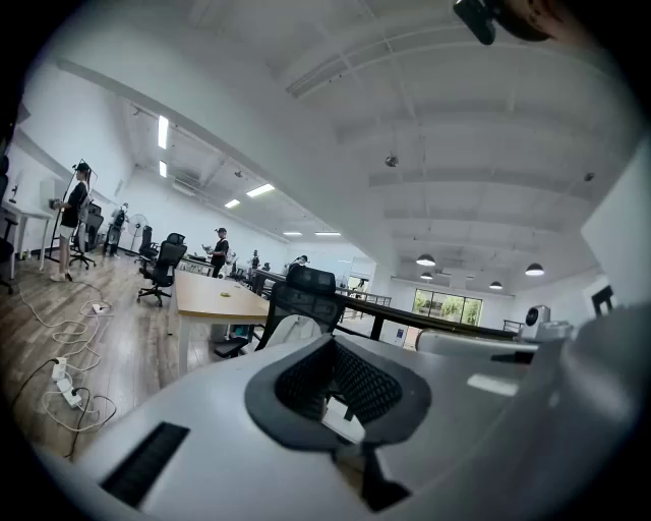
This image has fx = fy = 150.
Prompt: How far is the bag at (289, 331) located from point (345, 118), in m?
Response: 3.015

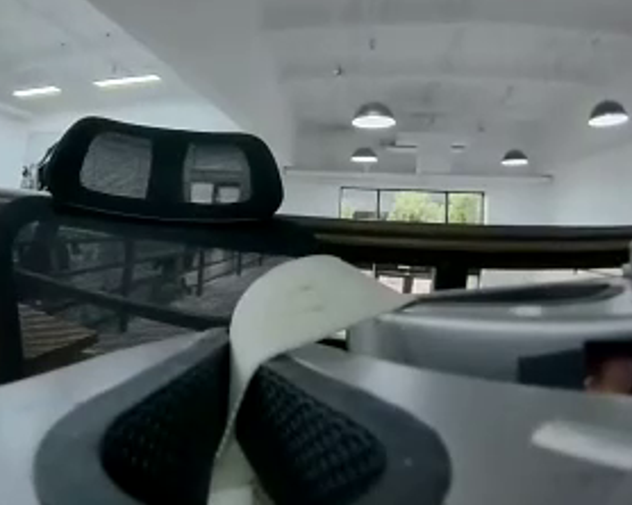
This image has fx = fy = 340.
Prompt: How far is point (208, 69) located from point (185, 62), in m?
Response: 0.415

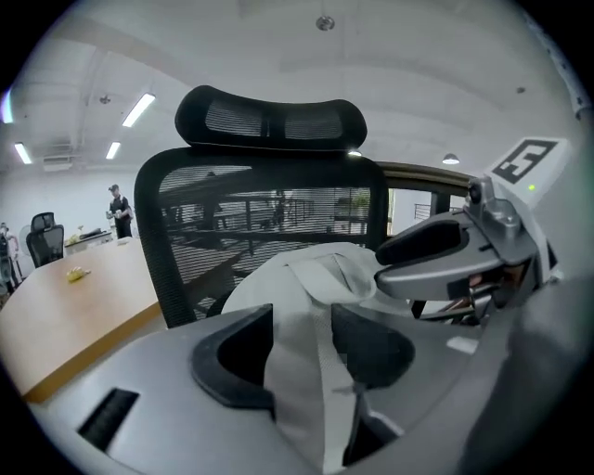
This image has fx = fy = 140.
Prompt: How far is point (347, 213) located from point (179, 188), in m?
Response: 0.329

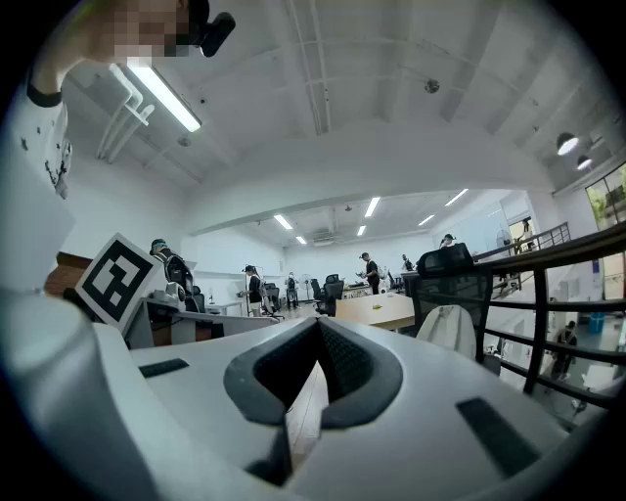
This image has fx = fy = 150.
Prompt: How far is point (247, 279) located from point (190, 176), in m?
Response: 2.954

